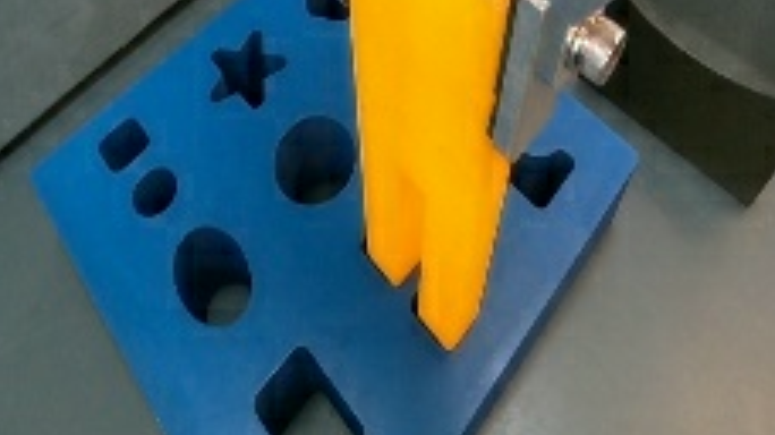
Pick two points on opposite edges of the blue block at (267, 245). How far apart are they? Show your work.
Physical span ≈ 23.6 cm
Endpoints: (87, 130), (496, 393)
Span in pixels = √((496 − 87)² + (393 − 130)²) = 486 px
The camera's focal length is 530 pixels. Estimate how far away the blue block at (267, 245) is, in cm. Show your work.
Depth = focal length × physical span / span in pixels = 530 × 23.6 / 486 = 25.7 cm
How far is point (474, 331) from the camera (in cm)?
23.4
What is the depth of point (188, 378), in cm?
22.7
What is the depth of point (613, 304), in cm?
28.9
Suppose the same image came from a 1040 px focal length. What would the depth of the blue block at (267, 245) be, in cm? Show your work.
Depth = focal length × physical span / span in pixels = 1040 × 23.6 / 486 = 50.5 cm
